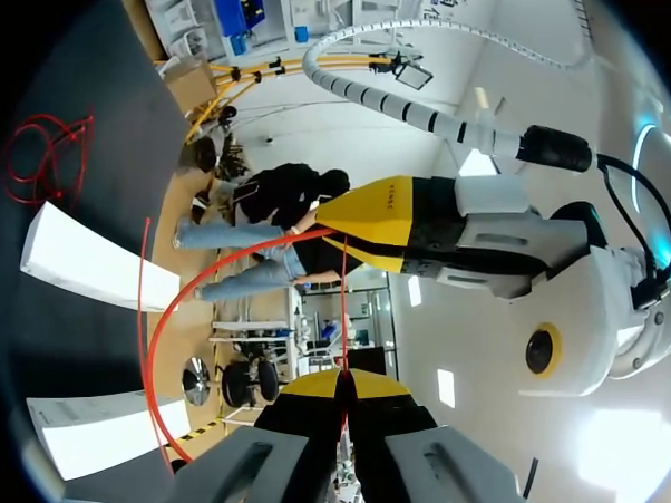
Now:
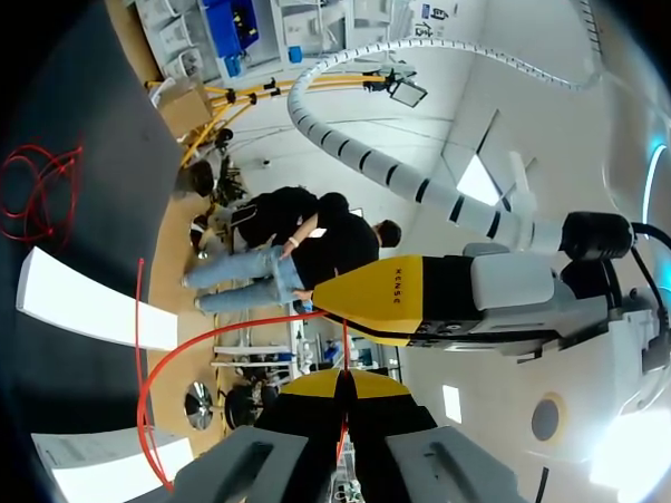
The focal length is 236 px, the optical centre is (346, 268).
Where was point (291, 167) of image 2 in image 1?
[294, 146]
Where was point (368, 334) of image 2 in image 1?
[365, 251]
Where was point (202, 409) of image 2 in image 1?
[199, 385]
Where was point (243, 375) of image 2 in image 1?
[241, 351]
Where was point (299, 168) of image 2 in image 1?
[301, 147]
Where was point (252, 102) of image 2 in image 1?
[257, 80]
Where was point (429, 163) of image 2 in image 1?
[432, 148]
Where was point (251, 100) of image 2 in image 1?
[255, 79]
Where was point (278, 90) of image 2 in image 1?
[283, 69]
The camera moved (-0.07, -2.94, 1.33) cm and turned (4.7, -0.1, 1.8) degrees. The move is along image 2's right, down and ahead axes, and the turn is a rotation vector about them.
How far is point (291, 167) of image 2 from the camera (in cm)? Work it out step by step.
In image 1: (294, 146)
Lens distortion: too large to triangulate
Estimated depth: about 262.7 cm
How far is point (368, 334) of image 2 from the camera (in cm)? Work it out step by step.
In image 1: (365, 251)
Lens distortion: small
Corrected for the turn = (365, 251) rotated by (-4.7, 0.1, -1.8) degrees = (365, 270)
Shift in y = 270 - 334 = -64 px
Pixels from centre = 270 - 268 = 2 px
Depth = (focal length * move down - pixels from centre * move ahead) / shift = (236 * (-2.94) - 2 * 1.33) / (-64) = (-693.84 - 2.66) / (-64) = -696.5 / (-64) = 10.9 cm
